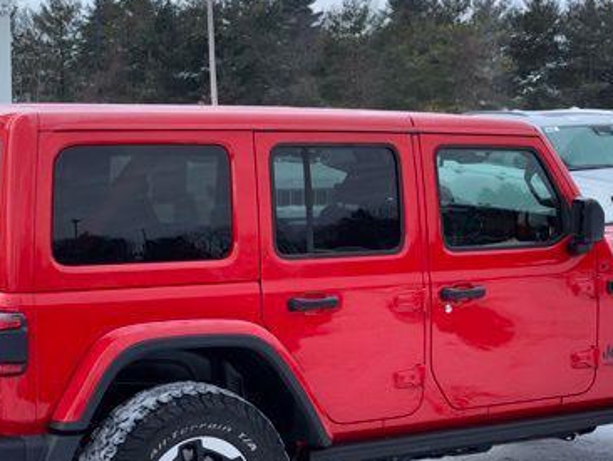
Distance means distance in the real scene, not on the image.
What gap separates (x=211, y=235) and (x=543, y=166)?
167 cm

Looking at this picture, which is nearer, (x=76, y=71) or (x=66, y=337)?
(x=66, y=337)

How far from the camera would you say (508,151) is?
5.24m

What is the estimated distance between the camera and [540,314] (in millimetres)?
5131

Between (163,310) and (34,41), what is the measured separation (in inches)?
2603

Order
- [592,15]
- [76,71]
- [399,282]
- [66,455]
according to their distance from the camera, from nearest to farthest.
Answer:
[66,455] → [399,282] → [592,15] → [76,71]

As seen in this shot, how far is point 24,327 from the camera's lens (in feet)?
13.0

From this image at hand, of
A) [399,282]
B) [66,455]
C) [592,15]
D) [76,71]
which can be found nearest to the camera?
[66,455]

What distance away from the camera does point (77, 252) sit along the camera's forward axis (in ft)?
13.6

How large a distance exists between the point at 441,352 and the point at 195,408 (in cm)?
114

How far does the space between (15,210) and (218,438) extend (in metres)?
1.04

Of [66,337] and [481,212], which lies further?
[481,212]

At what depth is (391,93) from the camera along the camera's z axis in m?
57.3

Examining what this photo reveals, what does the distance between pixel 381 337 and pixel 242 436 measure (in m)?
0.74

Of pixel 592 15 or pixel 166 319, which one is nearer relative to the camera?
pixel 166 319

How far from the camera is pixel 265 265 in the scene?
4.49 m

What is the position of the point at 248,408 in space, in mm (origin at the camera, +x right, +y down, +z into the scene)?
(-205, 630, 4332)

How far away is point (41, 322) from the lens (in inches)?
158

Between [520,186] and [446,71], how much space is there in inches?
1993

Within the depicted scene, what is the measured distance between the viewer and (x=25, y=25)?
232ft

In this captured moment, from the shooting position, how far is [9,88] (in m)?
46.5

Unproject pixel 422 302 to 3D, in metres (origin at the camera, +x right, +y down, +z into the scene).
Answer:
(0.46, 0.28, 4.80)

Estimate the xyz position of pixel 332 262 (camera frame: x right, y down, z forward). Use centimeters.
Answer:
(10, 12, 464)
